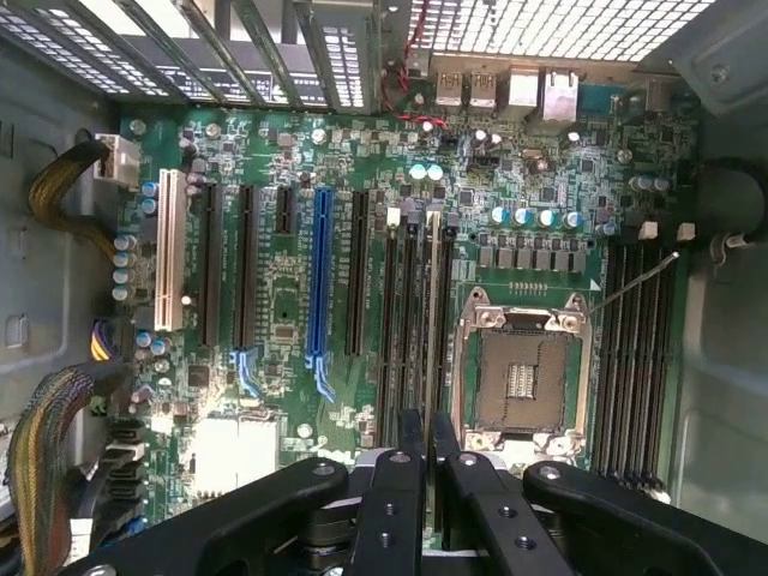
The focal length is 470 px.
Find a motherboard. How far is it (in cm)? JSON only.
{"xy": [327, 273], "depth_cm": 25.5}
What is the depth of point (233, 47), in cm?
19.1
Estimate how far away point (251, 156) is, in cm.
25.6
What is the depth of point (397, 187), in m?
0.258
